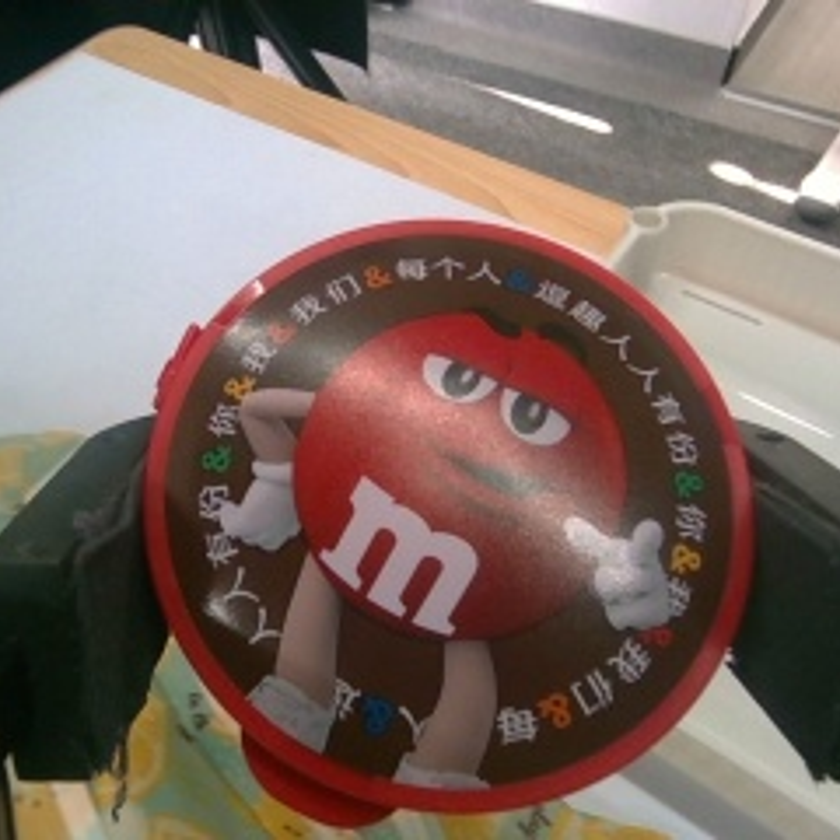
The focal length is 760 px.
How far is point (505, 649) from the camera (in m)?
0.076
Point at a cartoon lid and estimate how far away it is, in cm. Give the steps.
Position in the image: (446, 481)
Edges: (150, 558), (743, 474)
Span in pixels = sqrt((743 - 150)^2 + (558 - 474)^2) = 599 px
Actual span ≈ 6.2 cm
Depth = focal length * actual span / span in pixels = 760 * 6.2 / 599 = 7.9 cm
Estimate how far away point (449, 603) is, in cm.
7.6
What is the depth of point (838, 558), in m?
0.069
